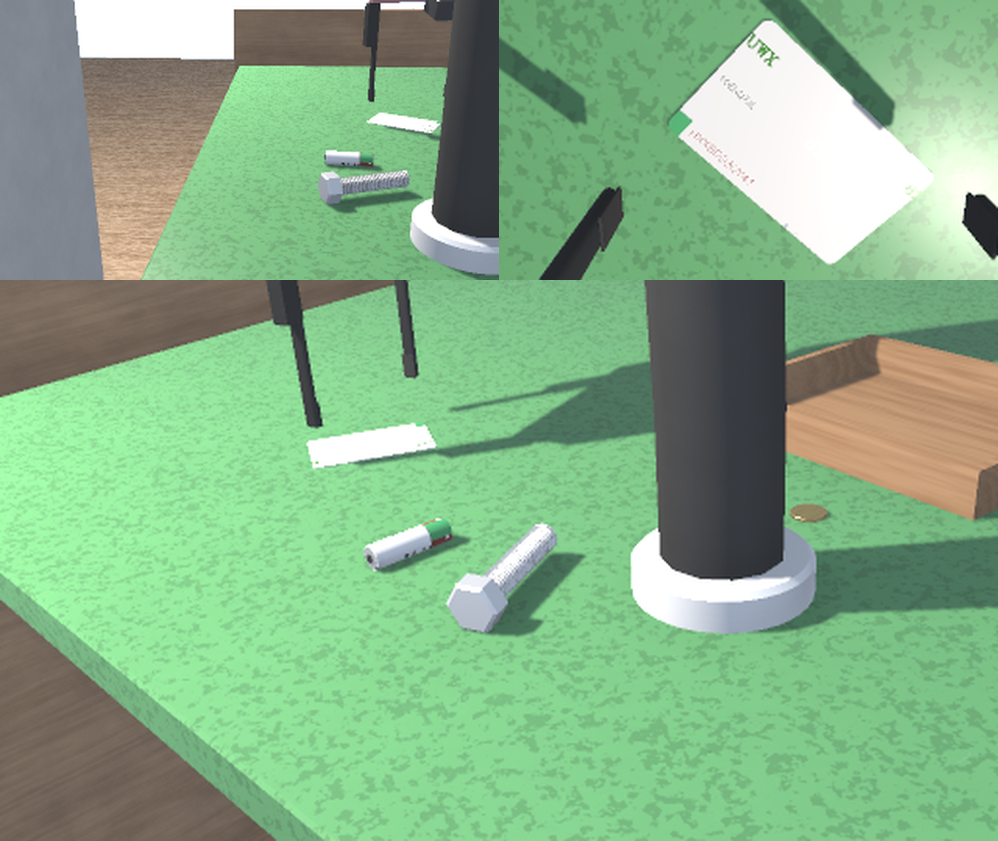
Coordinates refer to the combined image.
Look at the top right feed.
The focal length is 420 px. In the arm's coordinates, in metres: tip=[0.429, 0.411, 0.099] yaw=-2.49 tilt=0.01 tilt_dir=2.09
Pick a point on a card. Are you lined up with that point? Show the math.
Card: at (800, 144)
Going straight down, the gripper lands at: (785, 160)
Error right in the picture ≈ 0.006 m
Error up in the picture ≈ 0.006 m
Picture right, in the arm's axes = (cos(yaw), sin(yaw)) = (cos(-2.49), sin(-2.49)) = (-0.795, -0.606)
Picture up, in the arm's axes = (-sin(yaw), cos(yaw)) = (0.606, -0.795)
Move = error right * picture right + error up * picture up = 0.006 * (-0.795, -0.606) + 0.006 * (0.606, -0.795) = (-0.001, -0.008) m
New position = tip + move = (0.429, 0.411) + (-0.001, -0.008) = (0.428, 0.403) m
Length of the move = sqrt((-0.001)^2 + (-0.008)^2) = 0.008 m
Lined up (within 0.02 m)? 0.008 < 0.02, so yes
